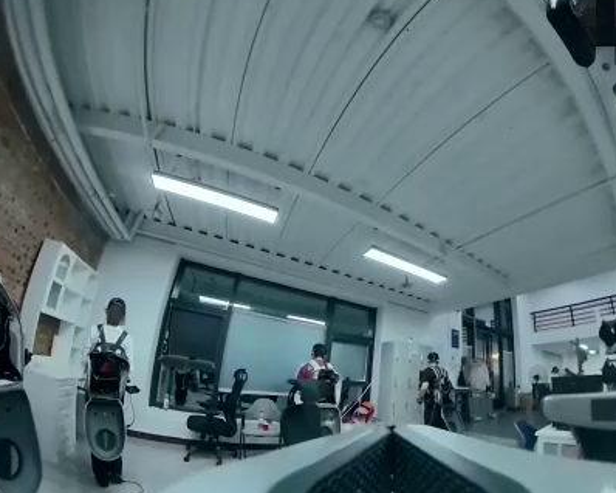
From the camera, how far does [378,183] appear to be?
83.18 inches

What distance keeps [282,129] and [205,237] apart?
229.6 centimetres

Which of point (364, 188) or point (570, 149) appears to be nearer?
point (570, 149)

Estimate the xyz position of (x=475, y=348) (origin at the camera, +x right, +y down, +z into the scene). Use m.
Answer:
(3.488, 2.055, 3.728)

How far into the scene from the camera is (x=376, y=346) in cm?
383.7

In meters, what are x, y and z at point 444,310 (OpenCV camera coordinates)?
(2.596, 1.169, 3.825)

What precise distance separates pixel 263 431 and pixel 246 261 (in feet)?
7.69

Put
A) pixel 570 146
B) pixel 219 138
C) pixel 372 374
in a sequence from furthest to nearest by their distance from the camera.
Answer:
pixel 372 374 → pixel 219 138 → pixel 570 146

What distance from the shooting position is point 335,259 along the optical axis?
140.67 inches

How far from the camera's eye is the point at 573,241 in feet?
5.48

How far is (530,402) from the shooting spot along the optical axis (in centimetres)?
287.3

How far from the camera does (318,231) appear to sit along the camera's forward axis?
3.03 meters

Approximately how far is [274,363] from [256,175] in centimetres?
277.2

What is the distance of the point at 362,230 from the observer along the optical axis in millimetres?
2772

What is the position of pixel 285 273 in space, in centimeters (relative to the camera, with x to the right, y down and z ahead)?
(-35.5, 41.2, 373.4)

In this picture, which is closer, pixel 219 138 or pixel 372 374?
pixel 219 138

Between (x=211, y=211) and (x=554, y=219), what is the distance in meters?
3.94

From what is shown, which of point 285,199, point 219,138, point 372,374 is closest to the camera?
point 219,138

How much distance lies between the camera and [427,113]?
1424mm

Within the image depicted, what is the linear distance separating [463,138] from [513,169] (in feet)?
1.76

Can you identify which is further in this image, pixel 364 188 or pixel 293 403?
pixel 364 188

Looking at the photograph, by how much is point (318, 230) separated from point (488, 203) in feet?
6.40

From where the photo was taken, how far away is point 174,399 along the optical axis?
113.26 inches
